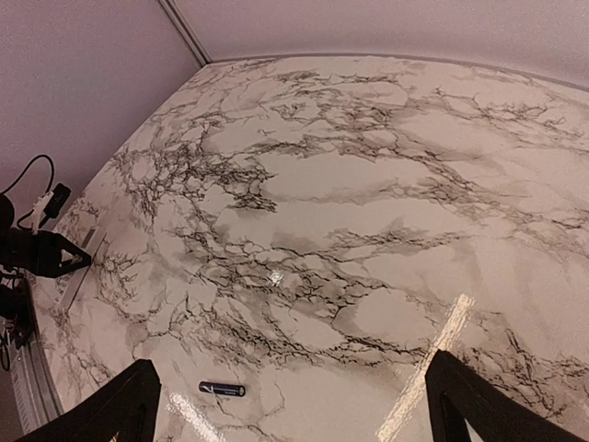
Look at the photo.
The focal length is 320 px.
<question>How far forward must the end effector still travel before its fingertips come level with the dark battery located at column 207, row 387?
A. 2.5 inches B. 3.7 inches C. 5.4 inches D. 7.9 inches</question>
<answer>B</answer>
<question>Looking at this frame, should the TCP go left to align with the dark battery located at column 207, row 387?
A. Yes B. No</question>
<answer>A</answer>
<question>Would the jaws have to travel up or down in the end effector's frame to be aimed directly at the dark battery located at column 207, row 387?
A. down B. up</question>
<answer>A</answer>
